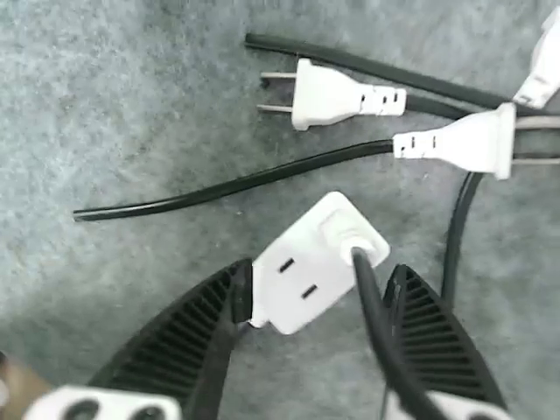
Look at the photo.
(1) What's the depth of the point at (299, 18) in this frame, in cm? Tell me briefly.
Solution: Somewhere near 15.0 cm.
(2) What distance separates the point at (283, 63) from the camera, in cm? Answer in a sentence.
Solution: It's 15.1 cm away.
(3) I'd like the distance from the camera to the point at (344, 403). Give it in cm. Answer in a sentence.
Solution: Its depth is about 15.7 cm.
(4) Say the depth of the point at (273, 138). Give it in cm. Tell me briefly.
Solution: 15.3 cm from the camera.
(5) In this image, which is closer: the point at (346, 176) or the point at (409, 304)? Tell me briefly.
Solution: Looks like the point at (409, 304).
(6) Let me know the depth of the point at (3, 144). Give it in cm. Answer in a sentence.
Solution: I'd say 16.1 cm.
